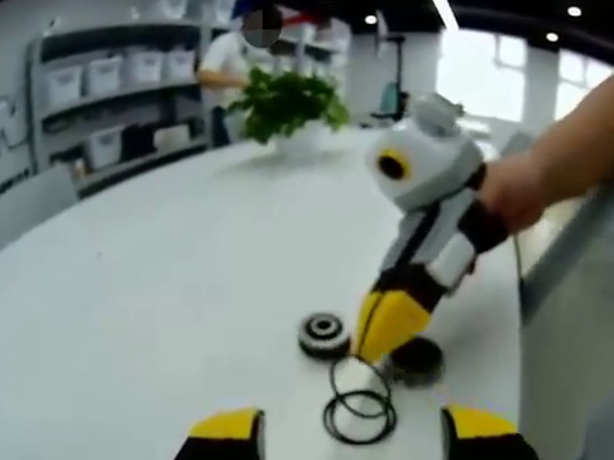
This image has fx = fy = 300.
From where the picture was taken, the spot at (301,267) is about 35.0 cm away.
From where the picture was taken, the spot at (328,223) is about 46.0 cm away.
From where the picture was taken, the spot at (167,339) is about 24.9 cm away.
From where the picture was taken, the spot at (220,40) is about 140.8 cm away.
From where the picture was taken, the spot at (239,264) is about 36.5 cm away.
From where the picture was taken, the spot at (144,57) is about 166.4 cm away.
